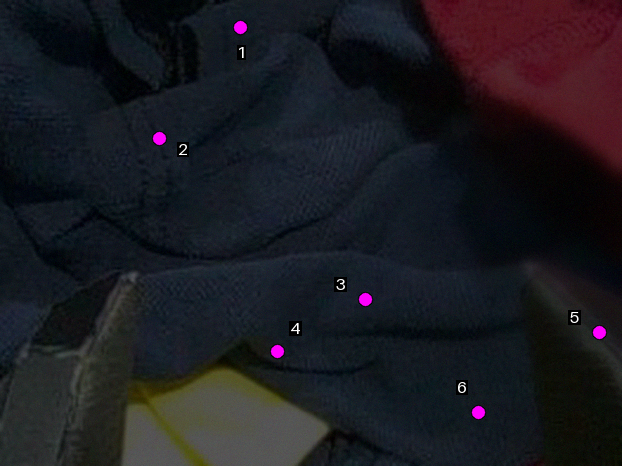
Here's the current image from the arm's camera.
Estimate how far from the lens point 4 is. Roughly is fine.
215 mm
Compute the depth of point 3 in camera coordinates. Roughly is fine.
220 mm
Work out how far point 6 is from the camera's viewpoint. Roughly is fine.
216 mm
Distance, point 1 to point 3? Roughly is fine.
71 mm
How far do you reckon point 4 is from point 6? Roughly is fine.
45 mm
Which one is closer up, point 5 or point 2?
point 5
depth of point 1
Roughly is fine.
230 mm
